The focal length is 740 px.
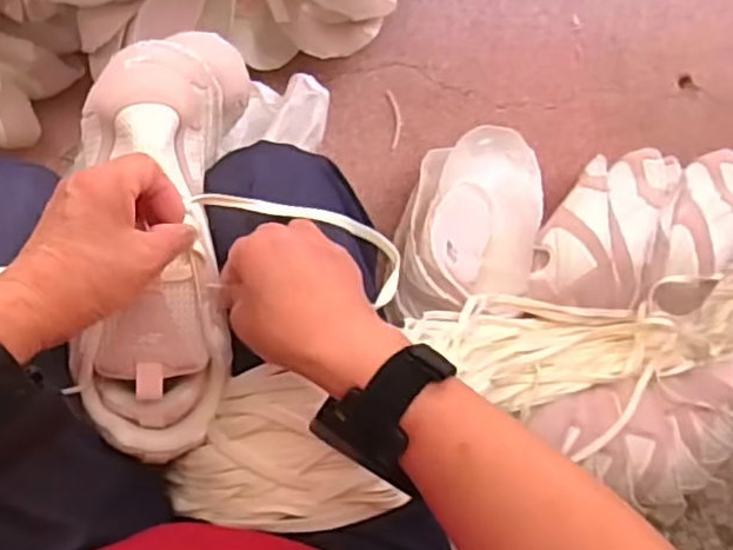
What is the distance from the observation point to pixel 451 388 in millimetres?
339

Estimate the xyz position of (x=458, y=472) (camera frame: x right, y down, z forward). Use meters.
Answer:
(0.037, 0.084, 0.322)

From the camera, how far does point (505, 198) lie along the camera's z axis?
2.928 ft

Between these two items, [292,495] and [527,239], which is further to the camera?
[527,239]

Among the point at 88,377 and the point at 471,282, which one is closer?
the point at 88,377

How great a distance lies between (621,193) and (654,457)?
284mm

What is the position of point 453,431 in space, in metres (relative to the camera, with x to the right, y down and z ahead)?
(0.035, 0.067, 0.324)

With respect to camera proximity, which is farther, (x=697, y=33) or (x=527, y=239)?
(x=697, y=33)

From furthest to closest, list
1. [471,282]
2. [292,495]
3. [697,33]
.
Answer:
1. [697,33]
2. [471,282]
3. [292,495]

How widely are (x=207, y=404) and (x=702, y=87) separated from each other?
853 mm

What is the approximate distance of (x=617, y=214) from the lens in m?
0.84

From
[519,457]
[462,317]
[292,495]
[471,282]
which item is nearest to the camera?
[519,457]

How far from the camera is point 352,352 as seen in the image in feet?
1.14

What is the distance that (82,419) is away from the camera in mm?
440

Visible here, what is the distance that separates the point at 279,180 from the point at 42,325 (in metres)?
0.21

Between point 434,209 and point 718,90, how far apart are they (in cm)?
47.8

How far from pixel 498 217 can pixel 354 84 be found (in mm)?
241

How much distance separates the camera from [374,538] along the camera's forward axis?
1.425 ft

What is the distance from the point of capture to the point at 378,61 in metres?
0.94

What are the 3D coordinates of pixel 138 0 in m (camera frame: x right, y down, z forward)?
(-0.208, -0.248, 0.644)

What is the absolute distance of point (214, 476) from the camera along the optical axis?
0.44 m

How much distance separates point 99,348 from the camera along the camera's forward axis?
1.408 ft

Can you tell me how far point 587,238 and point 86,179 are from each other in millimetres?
600
